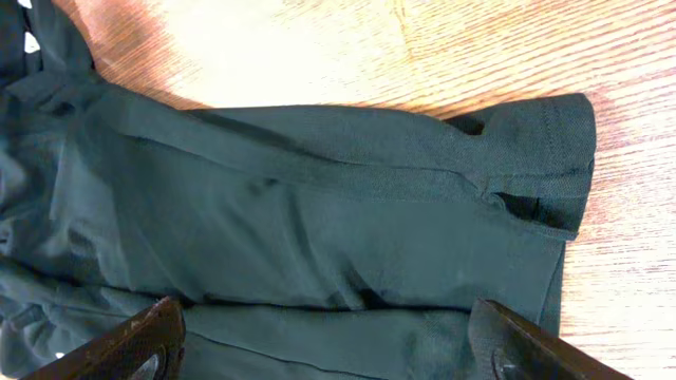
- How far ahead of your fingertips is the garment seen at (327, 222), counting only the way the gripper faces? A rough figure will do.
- 12 cm ahead.
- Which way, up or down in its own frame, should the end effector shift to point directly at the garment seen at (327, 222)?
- The gripper should go down.
